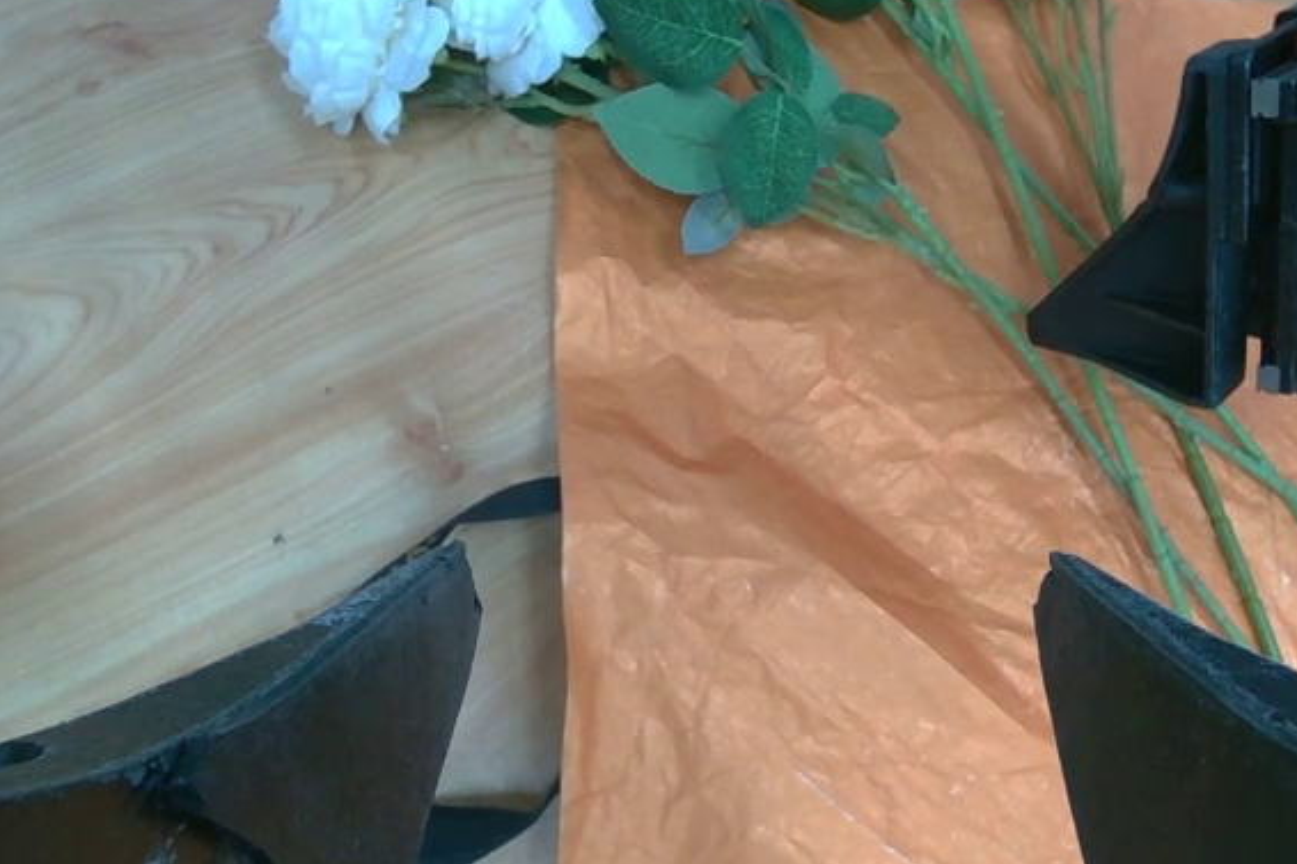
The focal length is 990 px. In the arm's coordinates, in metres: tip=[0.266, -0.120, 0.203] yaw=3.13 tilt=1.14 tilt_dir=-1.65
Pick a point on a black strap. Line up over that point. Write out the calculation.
Black strap: pixel (473, 830)
Where the gripper would land: (680, 636)
Gap right in the picture: about -0.062 m
Gap up in the picture: about -0.061 m
Picture right, in the arm's axes = (cos(yaw), sin(yaw)) = (cos(3.13), sin(3.13)) = (-1.000, 0.012)
Picture up, in the arm's axes = (-sin(yaw), cos(yaw)) = (-0.012, -1.000)
Move = gap right * picture right + gap up * picture up = -0.062 * (-1.000, 0.012) + (-0.061) * (-0.012, -1.000) = (0.063, 0.060) m
Goal = tip + move = (0.266, -0.120) + (0.063, 0.060) = (0.329, -0.060) m
Distance to move = sqrt(0.063^2 + 0.060^2) = 0.087 m
Already lined up (within 0.02 m)? 0.087 >= 0.02, so no
